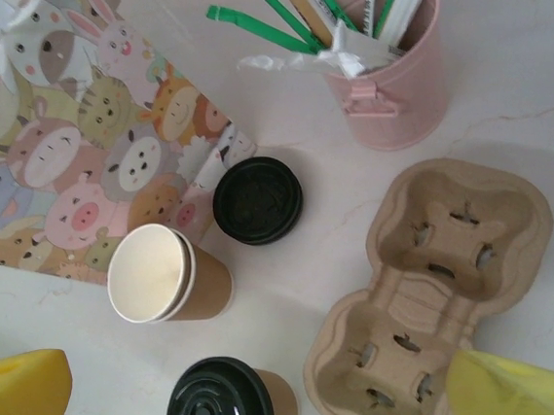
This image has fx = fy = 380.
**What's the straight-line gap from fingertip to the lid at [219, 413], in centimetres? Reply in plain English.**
I'd put it at 19.1 cm.

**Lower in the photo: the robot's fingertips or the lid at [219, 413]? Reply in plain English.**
In the photo, the lid at [219, 413] appears lower than the robot's fingertips.

